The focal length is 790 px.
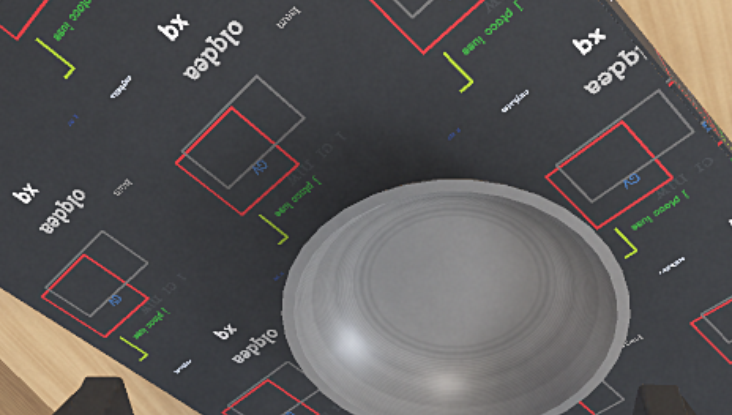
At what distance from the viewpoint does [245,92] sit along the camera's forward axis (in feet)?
0.609

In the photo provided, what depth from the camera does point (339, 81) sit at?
0.182 metres

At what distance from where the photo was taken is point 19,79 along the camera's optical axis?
0.189 metres

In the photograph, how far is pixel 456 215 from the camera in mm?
194

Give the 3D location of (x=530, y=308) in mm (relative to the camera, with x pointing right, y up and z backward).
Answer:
(44, -27, -209)

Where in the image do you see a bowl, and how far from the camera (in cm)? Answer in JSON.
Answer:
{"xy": [456, 310], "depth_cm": 21.2}

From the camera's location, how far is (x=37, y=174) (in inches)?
8.03

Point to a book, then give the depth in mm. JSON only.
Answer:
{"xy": [314, 87], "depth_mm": 183}

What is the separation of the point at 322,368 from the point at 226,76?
0.079 m

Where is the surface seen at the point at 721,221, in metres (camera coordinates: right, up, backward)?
(0.089, -0.003, -0.193)

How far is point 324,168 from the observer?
0.640ft

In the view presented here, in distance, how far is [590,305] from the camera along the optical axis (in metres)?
0.196

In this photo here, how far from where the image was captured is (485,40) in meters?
0.173
